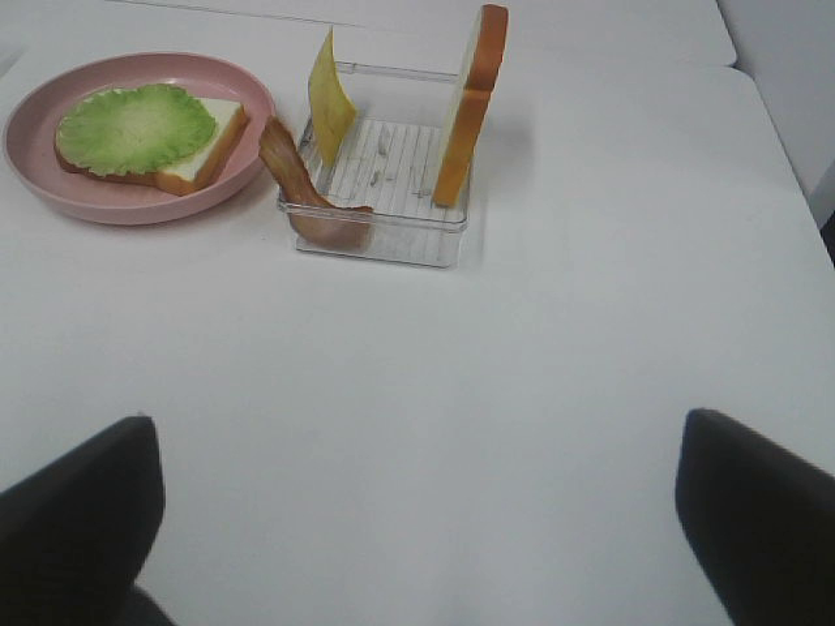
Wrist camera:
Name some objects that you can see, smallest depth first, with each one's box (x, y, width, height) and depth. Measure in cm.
1. bread slice: [432, 4, 76, 202]; 42.0 cm
2. bread slice: [56, 98, 193, 98]; 49.5 cm
3. pink plate: [4, 52, 270, 172]; 51.5 cm
4. yellow cheese slice: [308, 29, 48, 138]; 53.9 cm
5. clear plastic basket: [278, 63, 192, 204]; 55.3 cm

